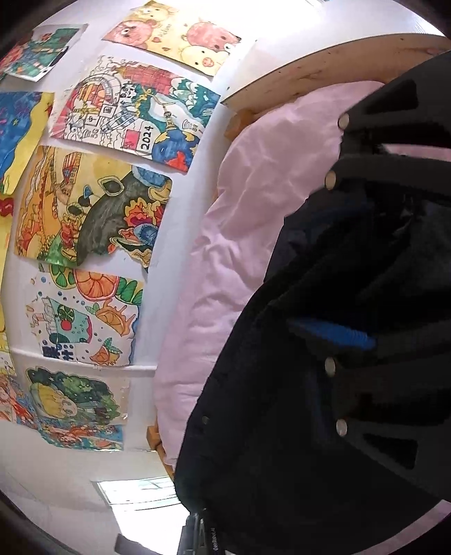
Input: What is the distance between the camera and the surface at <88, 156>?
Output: 32.0 cm
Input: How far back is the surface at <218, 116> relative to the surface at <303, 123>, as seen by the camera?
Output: 20.5 cm
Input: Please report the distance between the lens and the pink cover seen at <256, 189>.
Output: 32.9 cm
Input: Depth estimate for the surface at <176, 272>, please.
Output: 52.3 cm
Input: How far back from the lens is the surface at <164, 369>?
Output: 47.0 cm
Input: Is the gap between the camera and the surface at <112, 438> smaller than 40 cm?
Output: Nope
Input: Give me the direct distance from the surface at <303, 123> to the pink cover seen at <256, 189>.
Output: 13.5 cm
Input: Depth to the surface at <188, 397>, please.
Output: 38.0 cm
